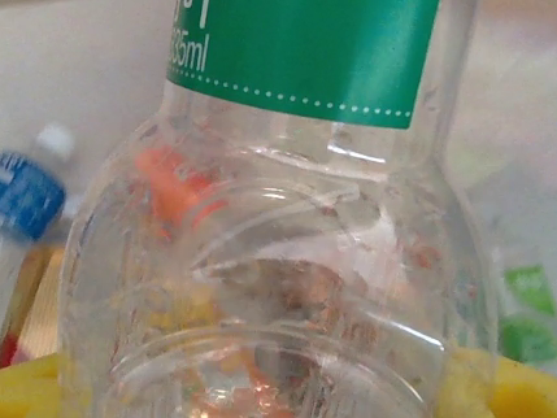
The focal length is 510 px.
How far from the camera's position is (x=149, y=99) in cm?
47.1

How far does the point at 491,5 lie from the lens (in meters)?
0.39

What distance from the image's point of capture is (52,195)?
368 millimetres

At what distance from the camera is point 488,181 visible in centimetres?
52.8

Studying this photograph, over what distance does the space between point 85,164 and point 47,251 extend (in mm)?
110

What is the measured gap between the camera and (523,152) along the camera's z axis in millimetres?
552

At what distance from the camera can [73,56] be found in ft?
1.53

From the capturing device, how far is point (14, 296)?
1.108 feet

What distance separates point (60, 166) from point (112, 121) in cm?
6.4

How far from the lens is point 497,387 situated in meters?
0.07

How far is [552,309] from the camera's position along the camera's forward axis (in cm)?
42.7

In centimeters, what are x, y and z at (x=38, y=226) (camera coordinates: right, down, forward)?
(-17.6, 1.3, 36.2)

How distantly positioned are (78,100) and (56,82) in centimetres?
2.9

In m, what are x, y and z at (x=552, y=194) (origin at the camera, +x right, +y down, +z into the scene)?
(0.277, -0.016, 0.541)

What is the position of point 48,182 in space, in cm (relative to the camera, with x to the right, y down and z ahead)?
(-17.1, -2.0, 36.5)
